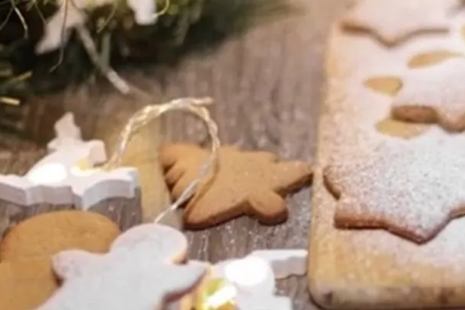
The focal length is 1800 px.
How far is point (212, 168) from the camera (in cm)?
70.5
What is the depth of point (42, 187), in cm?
70.0
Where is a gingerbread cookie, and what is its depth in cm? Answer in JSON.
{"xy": [113, 297], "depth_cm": 63.9}
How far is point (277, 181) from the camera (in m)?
0.700
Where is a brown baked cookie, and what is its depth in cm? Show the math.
Position in the image: (233, 183)
Opposite edges: (164, 175), (306, 185)
Apparent span = √((306 − 164)² + (185 − 175)²) = 142 px
Physical span ≈ 5.5 cm
Depth = focal length × physical span / apparent span = 1800 × 5.5 / 142 = 69.7 cm
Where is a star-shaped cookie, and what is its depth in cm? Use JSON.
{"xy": [405, 188], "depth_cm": 68.5}
